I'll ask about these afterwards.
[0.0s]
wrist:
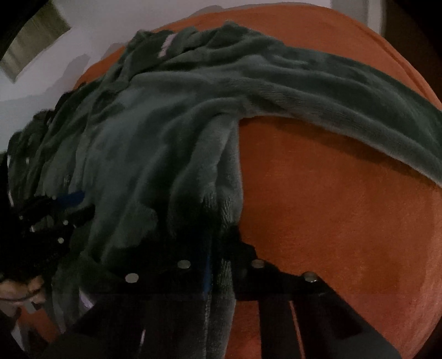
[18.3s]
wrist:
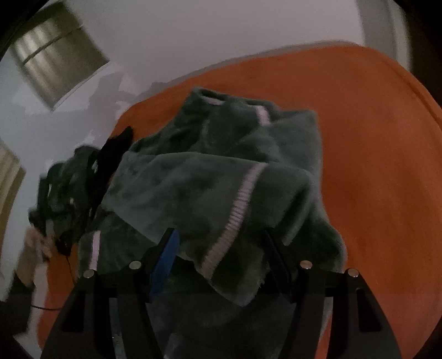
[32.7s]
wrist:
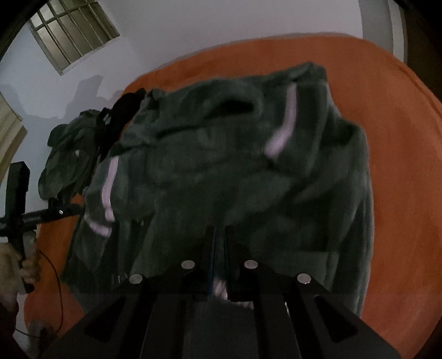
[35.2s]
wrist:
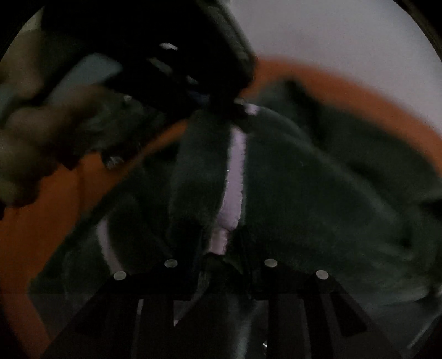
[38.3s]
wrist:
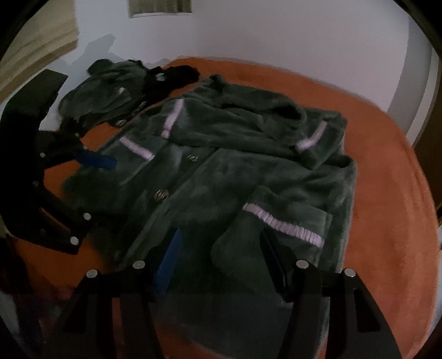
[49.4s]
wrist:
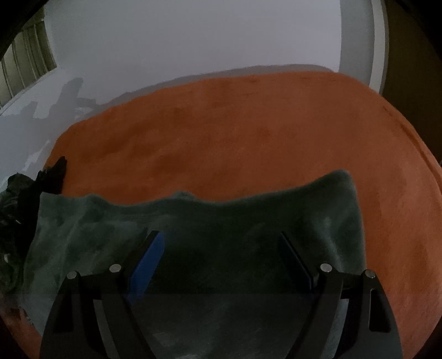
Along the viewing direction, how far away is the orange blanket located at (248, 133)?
29 cm
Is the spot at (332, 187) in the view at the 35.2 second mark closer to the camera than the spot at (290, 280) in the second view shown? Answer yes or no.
no
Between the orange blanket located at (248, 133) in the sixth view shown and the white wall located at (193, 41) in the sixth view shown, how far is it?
54 cm
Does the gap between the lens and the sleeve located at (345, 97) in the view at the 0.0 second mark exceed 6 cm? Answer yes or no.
yes
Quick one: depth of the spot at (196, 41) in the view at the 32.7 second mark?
72 cm
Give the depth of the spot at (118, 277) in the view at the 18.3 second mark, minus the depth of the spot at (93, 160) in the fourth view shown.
-24 cm
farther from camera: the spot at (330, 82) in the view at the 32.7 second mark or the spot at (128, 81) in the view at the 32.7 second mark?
the spot at (128, 81) in the view at the 32.7 second mark
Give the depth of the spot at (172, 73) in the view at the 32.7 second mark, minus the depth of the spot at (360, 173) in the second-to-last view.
35 cm
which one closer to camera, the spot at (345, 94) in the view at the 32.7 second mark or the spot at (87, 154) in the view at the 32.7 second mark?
the spot at (345, 94) in the view at the 32.7 second mark
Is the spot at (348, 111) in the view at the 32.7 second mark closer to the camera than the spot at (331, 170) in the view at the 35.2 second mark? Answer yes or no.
no
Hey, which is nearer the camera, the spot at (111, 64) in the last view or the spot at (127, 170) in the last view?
the spot at (127, 170) in the last view
